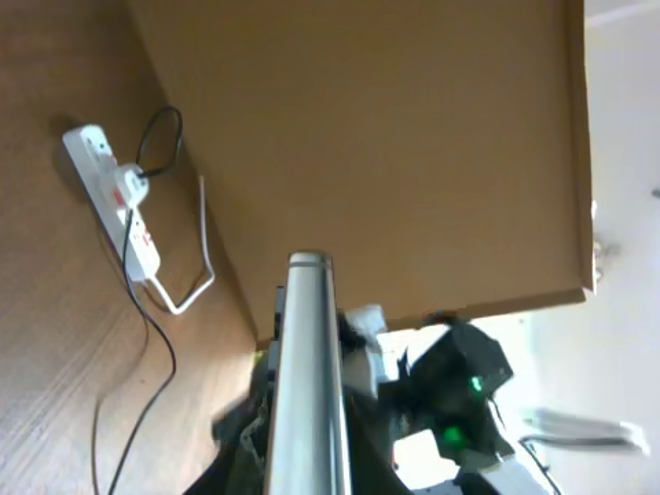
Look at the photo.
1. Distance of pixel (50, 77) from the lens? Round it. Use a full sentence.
The camera is separated from pixel (50, 77) by 52 centimeters.
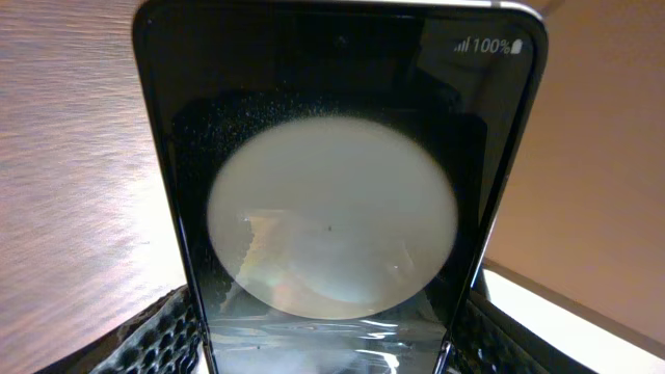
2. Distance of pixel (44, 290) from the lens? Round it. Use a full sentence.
The camera is separated from pixel (44, 290) by 14 centimeters.
